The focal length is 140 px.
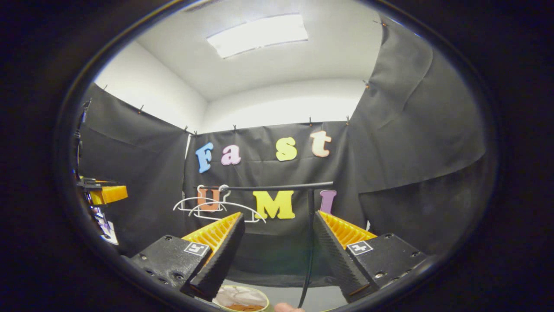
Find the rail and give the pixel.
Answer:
(277, 187)

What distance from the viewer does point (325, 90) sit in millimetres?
2127

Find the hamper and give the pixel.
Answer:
(241, 299)

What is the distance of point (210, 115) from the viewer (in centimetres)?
228.5

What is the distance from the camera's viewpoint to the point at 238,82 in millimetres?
2223

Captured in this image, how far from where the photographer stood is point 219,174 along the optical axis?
1268 mm

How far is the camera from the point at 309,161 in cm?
122.3

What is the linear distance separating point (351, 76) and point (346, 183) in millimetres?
2598

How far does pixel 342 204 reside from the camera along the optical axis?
3.333 ft

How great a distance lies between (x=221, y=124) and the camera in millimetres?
2130

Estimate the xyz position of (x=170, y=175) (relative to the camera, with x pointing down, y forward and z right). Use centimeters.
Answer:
(17.9, 105.3, -106.1)

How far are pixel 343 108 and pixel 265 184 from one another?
1759mm

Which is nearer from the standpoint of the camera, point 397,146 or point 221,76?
point 397,146

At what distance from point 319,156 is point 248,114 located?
1.476 meters

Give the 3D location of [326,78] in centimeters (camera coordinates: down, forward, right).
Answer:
(-186.1, 226.7, 97.1)

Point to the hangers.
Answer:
(216,206)

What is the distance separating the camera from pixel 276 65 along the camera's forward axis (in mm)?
1945

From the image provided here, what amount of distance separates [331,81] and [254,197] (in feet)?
8.866

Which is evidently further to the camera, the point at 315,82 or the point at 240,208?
the point at 315,82
